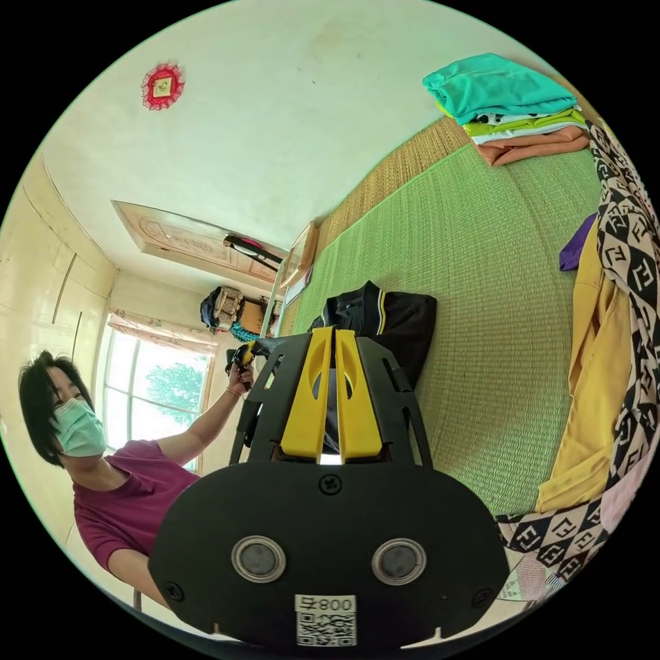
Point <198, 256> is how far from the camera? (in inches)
Around 65.7 in.

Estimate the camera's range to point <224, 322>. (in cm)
Around 210.5 cm.

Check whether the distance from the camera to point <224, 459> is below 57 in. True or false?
False.

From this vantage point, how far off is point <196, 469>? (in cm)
Around 225.7 cm.

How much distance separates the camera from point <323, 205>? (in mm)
Around 856 mm.

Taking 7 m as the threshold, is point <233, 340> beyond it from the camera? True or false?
False.

